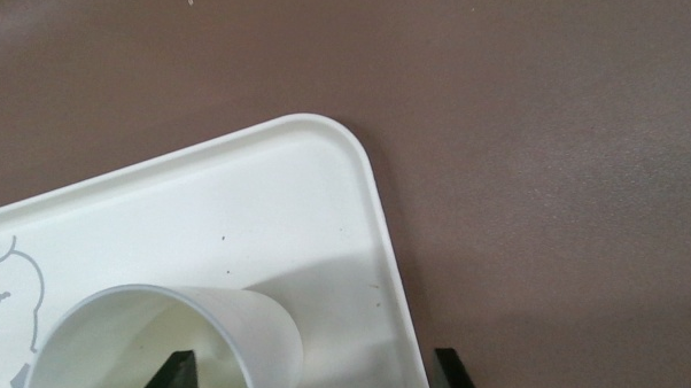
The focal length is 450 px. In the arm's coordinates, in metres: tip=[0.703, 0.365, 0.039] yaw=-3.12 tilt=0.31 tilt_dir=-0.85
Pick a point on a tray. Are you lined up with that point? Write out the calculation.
Tray: pixel (268, 208)
Going straight down, the gripper lands at: (337, 340)
Gap right in the picture: about -0.033 m
Gap up in the picture: about 0.062 m
Picture right, in the arm's axes = (cos(yaw), sin(yaw)) = (cos(-3.12), sin(-3.12)) = (-1.000, -0.022)
Picture up, in the arm's axes = (-sin(yaw), cos(yaw)) = (0.022, -1.000)
Move = gap right * picture right + gap up * picture up = -0.033 * (-1.000, -0.022) + 0.062 * (0.022, -1.000) = (0.034, -0.061) m
Target = tip + move = (0.703, 0.365) + (0.034, -0.061) = (0.737, 0.304) m
Distance to move = sqrt(0.034^2 + (-0.061)^2) = 0.070 m
Lined up (within 0.02 m)? 0.070 >= 0.02, so no
